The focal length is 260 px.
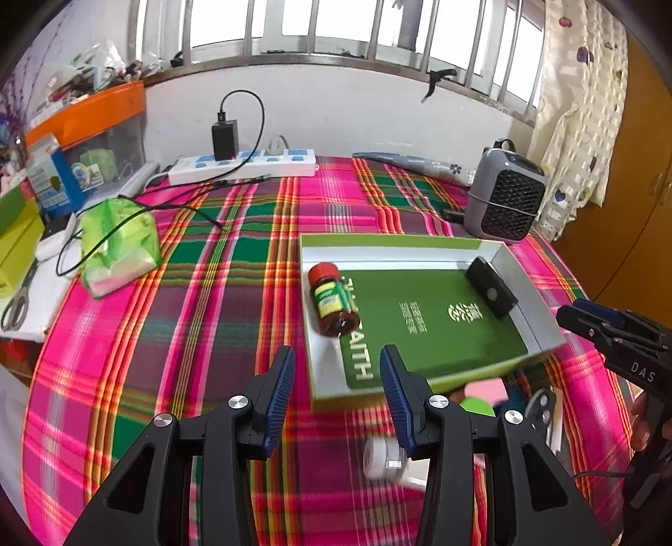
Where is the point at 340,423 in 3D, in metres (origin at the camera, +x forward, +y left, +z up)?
(0.153, -0.004, -0.091)

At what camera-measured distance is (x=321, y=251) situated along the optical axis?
0.241m

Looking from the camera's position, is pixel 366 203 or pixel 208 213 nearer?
pixel 208 213

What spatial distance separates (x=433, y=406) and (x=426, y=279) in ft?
0.628

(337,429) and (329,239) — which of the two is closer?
(337,429)

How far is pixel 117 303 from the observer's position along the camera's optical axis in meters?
0.190

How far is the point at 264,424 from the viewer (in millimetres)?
70

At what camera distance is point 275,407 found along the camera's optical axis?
80 millimetres

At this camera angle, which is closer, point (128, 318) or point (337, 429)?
point (337, 429)

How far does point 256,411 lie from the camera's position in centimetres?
7.3

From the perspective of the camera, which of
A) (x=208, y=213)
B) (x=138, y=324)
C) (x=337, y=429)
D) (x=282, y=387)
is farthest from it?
(x=208, y=213)

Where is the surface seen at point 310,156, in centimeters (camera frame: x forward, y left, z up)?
(39.7, 4.1, 21.8)

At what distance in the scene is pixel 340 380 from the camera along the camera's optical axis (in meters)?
0.173

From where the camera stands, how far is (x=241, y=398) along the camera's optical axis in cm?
7.8

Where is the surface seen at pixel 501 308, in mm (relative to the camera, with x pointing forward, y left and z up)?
(218, -164, -23)

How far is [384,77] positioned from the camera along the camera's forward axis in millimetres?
445

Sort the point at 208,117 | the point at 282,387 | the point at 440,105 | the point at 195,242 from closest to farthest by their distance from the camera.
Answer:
1. the point at 282,387
2. the point at 195,242
3. the point at 208,117
4. the point at 440,105

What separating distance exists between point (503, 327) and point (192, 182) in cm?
47.6

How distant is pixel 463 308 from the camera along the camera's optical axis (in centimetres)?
23.0

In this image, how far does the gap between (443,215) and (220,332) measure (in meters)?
0.332

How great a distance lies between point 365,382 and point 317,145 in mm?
556

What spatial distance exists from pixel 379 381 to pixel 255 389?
113 millimetres

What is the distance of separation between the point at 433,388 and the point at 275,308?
137mm
